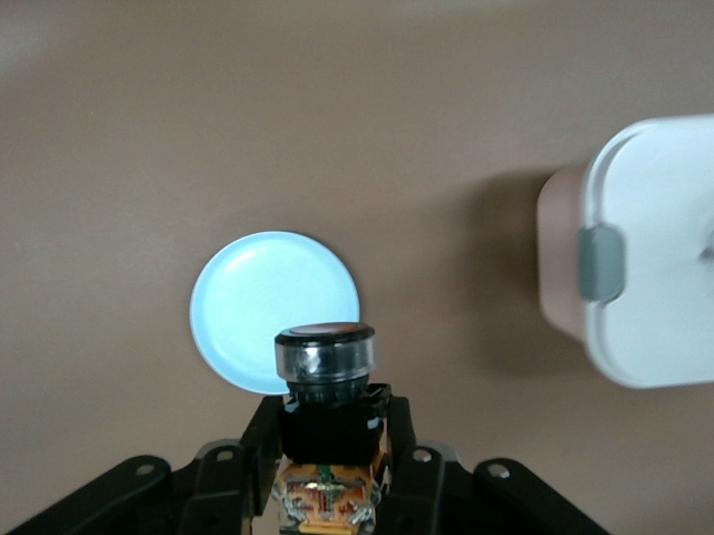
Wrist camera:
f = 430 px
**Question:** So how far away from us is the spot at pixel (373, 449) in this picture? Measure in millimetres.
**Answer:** 135 millimetres

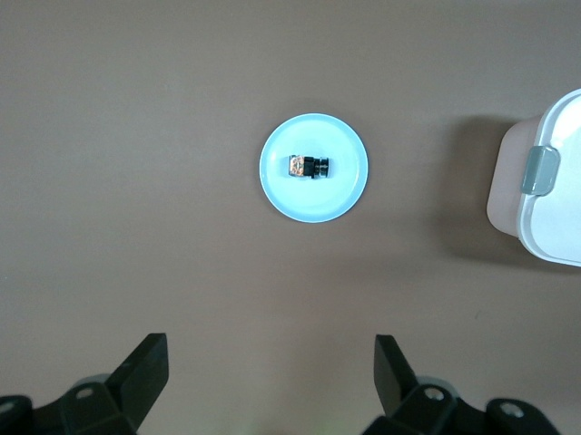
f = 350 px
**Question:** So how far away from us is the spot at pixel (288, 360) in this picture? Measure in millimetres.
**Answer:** 669 millimetres

